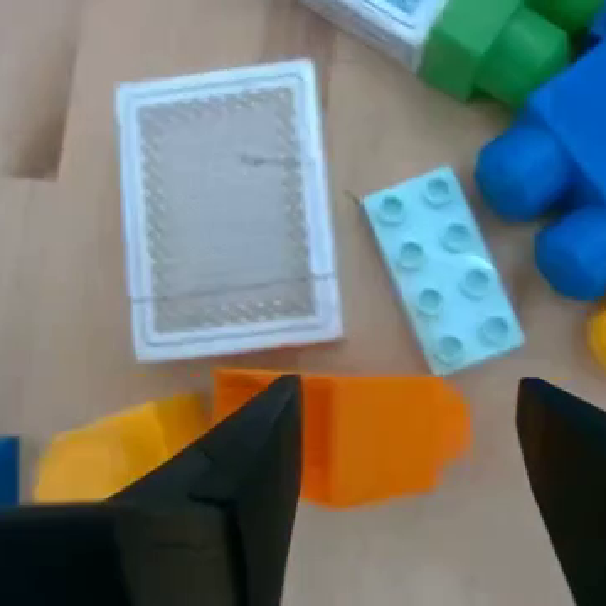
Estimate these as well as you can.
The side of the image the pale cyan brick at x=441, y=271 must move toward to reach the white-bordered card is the left.
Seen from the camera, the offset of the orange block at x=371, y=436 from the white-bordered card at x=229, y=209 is 43 mm to the right, 62 mm down and 35 mm back.
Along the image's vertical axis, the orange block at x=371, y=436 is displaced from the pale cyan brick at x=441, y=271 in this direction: down.
